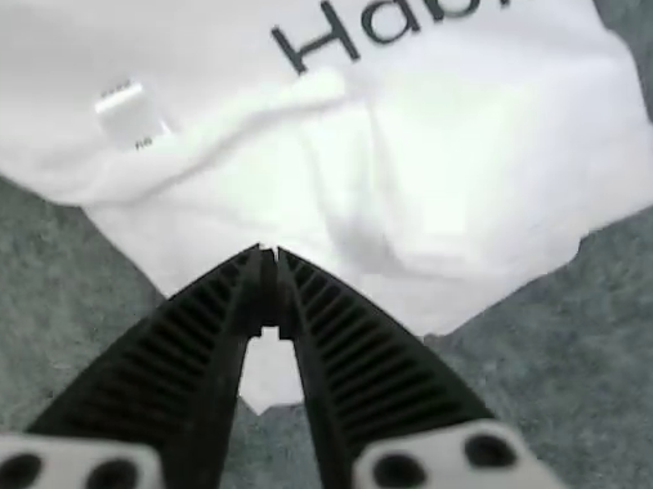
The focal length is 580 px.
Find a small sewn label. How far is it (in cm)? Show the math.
Pixel: (130, 117)
Edge pixels: (113, 88), (148, 147)
Apparent span = √((148 - 113)² + (147 - 88)²) = 69 px
Physical span ≈ 2.0 cm
Depth = focal length · physical span / apparent span = 580 · 2.0 / 69 = 16.8 cm
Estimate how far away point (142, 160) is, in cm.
18.1
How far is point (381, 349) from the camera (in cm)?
9.9
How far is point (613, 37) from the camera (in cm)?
16.6
